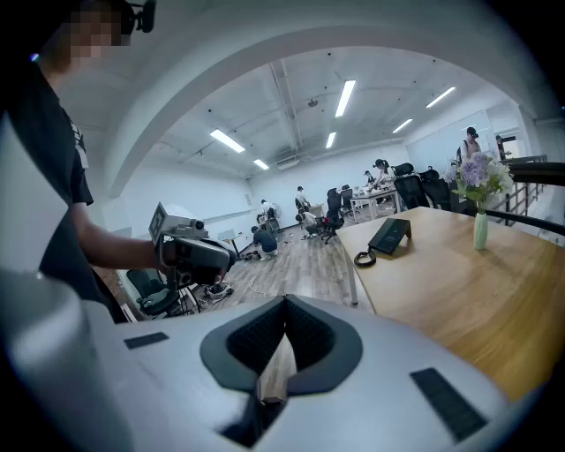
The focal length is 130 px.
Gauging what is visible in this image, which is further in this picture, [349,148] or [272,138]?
[349,148]

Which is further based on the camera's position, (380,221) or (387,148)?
(387,148)

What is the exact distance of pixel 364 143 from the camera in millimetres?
4291

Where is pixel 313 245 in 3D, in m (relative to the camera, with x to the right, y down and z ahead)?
(0.699, 0.408, 3.091)

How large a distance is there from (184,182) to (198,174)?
58.6 centimetres

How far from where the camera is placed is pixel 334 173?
192.82 inches

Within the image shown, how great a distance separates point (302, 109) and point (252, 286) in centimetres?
423.4

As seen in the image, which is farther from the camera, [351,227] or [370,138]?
[370,138]

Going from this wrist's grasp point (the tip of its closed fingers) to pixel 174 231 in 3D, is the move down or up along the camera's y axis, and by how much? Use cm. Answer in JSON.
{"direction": "up", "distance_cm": 4.8}

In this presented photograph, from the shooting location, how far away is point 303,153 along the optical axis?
4.747 meters

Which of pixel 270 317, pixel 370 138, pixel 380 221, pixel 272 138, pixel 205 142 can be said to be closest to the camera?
pixel 270 317

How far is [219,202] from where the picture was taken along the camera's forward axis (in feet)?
12.321

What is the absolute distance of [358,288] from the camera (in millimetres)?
1275

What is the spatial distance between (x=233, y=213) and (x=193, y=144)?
2.369 metres

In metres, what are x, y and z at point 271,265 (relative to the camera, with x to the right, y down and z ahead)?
(-0.265, 0.762, 2.704)

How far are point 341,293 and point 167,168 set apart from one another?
13.089 feet

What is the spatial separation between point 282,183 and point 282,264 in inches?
149.63

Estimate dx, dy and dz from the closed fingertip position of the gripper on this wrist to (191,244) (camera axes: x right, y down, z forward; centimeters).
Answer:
(-13.4, -3.0, 7.1)

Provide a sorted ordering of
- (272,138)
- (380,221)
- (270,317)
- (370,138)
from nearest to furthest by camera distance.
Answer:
(270,317), (380,221), (272,138), (370,138)

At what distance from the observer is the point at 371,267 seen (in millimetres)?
435

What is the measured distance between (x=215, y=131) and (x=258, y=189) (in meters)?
3.670

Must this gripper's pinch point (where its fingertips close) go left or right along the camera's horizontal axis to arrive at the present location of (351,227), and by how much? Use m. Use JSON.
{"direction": "right", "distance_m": 0.532}

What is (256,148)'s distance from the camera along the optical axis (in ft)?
13.149

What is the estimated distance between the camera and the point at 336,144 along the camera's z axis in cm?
459.5

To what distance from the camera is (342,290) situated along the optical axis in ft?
4.620

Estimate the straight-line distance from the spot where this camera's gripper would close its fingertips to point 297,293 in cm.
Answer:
169.4

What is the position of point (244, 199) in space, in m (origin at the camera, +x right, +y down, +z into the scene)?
(-1.588, -1.136, 5.087)
